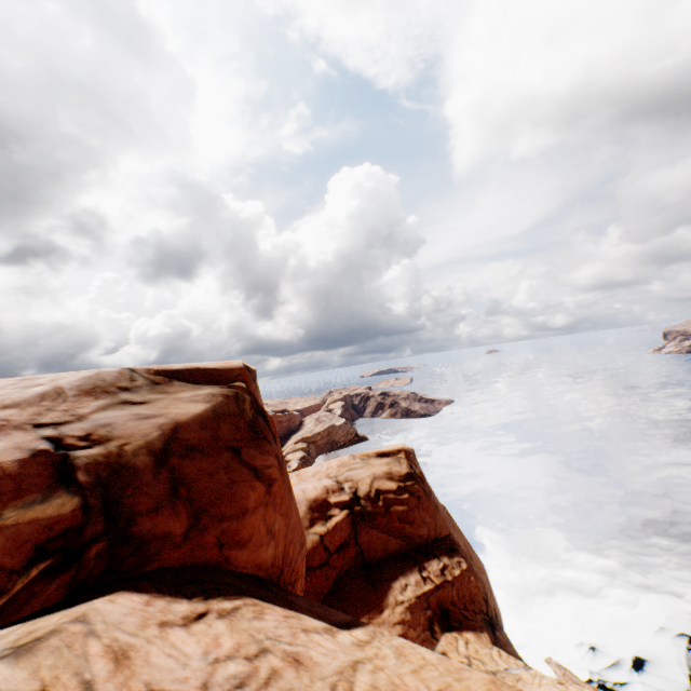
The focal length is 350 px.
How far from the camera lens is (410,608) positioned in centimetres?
1694

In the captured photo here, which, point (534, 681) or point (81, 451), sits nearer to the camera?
point (81, 451)

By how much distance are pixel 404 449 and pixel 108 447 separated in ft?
81.0

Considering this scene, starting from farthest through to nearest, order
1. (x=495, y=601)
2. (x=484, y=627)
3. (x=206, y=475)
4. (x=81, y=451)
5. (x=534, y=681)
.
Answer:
(x=495, y=601), (x=484, y=627), (x=534, y=681), (x=206, y=475), (x=81, y=451)

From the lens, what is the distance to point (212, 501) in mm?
6875

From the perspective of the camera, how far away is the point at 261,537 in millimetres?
7578

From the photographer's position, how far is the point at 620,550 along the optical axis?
131ft

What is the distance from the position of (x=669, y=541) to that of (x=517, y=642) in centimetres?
2466

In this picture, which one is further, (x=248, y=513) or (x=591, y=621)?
(x=591, y=621)

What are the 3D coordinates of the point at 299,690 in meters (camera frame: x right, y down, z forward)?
(-0.57, 4.26, 4.26)

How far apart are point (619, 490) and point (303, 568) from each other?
62567mm

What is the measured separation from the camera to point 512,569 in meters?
39.8

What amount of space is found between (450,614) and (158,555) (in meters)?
17.8

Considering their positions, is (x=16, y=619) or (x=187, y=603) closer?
(x=16, y=619)

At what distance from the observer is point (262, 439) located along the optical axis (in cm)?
891

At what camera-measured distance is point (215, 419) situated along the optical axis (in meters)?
8.57

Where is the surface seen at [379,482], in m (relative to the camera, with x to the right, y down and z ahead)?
(2.31, 9.28, 23.47)

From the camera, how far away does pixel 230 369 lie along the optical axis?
35.6 feet

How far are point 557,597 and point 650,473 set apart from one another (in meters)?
36.0

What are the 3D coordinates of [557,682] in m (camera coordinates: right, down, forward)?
(8.00, 12.72, 13.02)

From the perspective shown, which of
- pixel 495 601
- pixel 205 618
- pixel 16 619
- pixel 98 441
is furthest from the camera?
pixel 495 601

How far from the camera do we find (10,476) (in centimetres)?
505

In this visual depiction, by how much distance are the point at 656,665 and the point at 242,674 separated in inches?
1573
